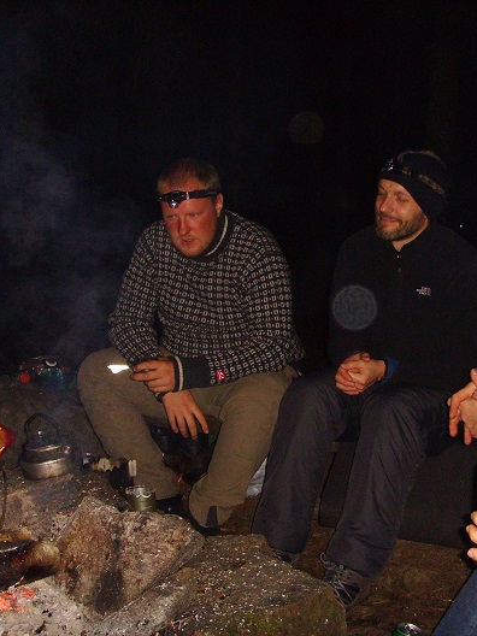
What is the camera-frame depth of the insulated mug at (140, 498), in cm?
238.0
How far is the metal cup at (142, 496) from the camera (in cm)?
238.0
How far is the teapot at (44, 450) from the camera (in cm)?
270.0
